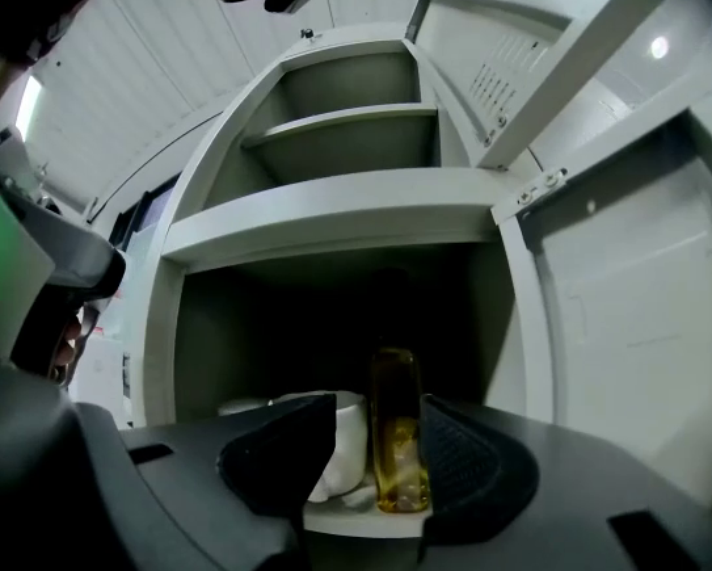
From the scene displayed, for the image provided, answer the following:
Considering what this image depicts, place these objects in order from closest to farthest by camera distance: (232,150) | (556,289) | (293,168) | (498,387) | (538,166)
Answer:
1. (556,289)
2. (538,166)
3. (498,387)
4. (232,150)
5. (293,168)

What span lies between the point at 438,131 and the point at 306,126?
0.186m

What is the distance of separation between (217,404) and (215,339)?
70 mm

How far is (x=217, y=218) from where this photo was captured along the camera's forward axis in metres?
0.127

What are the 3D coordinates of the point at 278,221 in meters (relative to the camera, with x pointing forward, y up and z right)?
(0.111, 0.038, -0.046)

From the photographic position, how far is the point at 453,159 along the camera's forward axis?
0.184m

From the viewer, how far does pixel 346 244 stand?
0.123 meters

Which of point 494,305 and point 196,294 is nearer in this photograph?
point 494,305

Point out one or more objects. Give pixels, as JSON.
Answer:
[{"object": "slim bottle", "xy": [396, 439]}]

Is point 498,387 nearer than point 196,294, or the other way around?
point 498,387

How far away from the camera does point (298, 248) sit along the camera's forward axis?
12.7cm

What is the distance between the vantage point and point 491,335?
0.133m

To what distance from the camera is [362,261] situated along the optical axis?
20.9cm

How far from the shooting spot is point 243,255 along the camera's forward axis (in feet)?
0.437

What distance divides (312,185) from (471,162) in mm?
102

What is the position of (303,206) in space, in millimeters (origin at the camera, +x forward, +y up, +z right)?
(111, 46, -31)

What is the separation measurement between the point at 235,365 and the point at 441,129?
1.292 feet

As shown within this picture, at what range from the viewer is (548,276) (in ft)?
0.229
